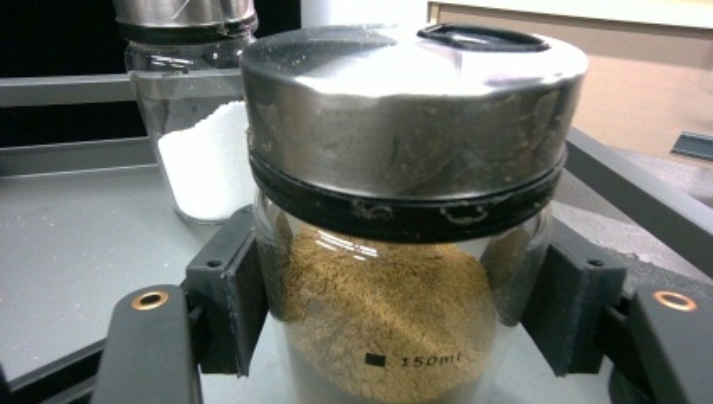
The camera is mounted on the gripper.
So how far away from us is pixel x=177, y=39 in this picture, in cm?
15 cm

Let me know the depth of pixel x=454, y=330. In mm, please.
63 mm

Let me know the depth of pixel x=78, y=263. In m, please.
0.17 m

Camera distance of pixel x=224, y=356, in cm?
7 cm

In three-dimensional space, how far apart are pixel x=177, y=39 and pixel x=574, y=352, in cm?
17 cm

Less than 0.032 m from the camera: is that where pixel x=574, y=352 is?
Nope

